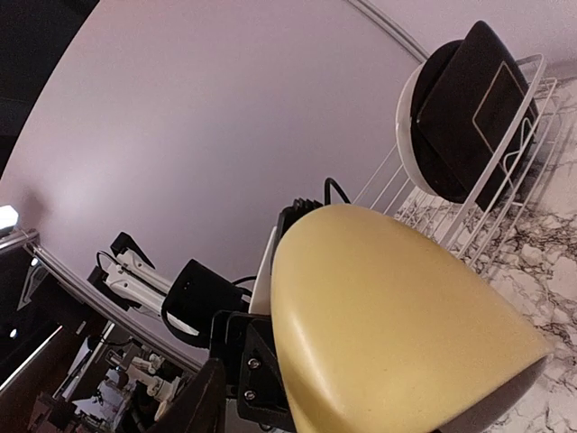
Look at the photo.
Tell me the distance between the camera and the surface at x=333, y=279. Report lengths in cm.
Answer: 10.0cm
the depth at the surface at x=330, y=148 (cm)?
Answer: 70.1cm
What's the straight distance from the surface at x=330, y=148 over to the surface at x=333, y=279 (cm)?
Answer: 63.3cm
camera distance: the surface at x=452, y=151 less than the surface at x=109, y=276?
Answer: yep
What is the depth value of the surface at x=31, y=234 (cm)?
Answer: 66.8cm
